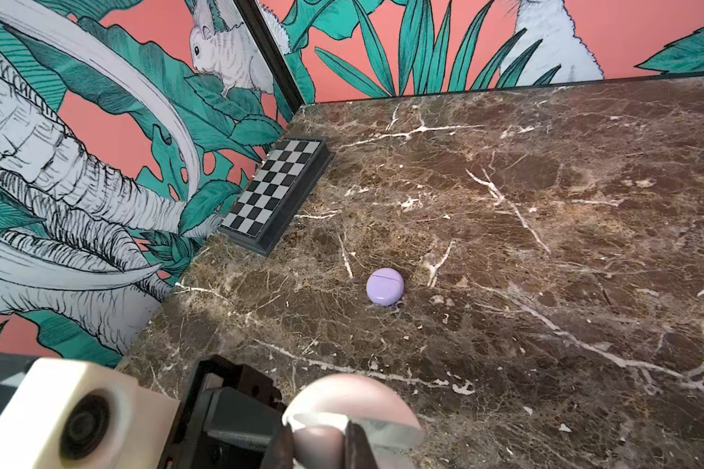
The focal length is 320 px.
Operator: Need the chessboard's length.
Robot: 24.8 centimetres
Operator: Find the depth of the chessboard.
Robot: 61.2 centimetres
